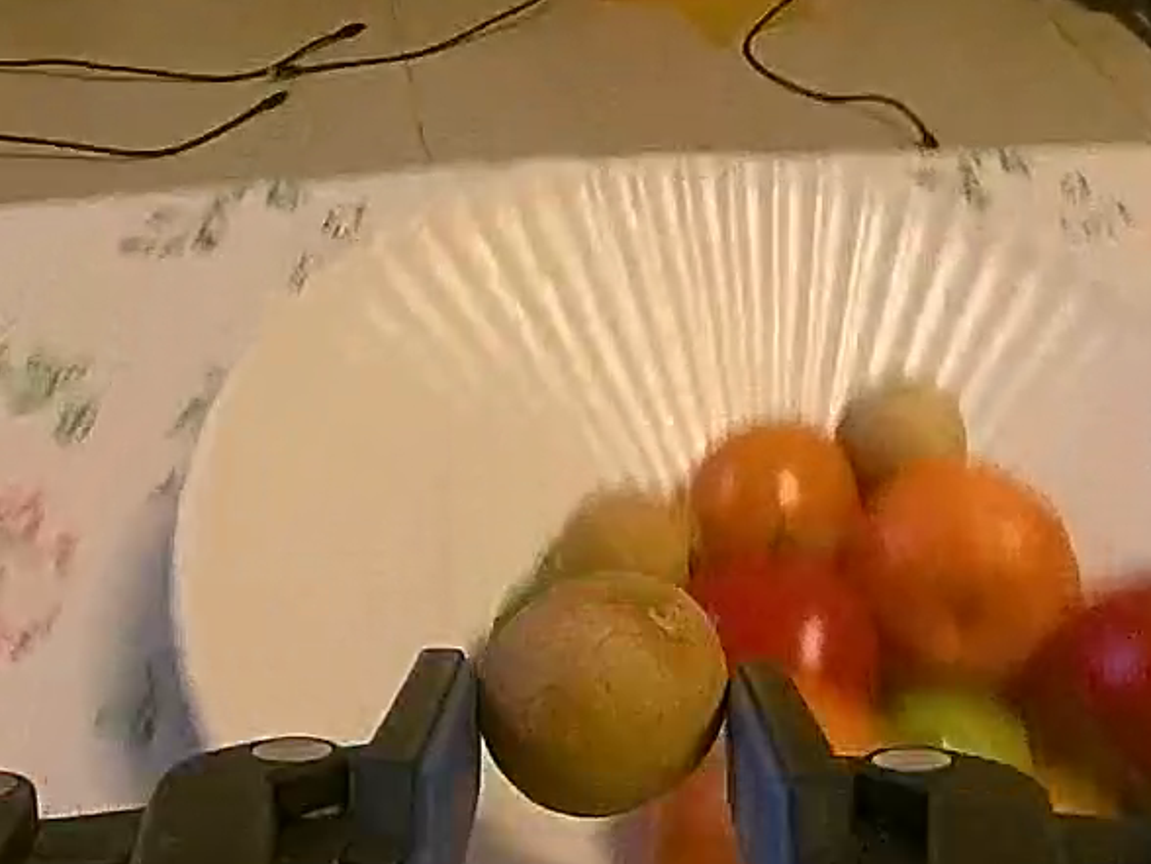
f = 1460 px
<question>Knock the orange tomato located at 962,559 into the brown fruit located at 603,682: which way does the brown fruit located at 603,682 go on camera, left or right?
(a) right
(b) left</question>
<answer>b</answer>
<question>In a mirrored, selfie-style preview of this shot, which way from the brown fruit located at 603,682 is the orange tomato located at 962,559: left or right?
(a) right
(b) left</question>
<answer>b</answer>
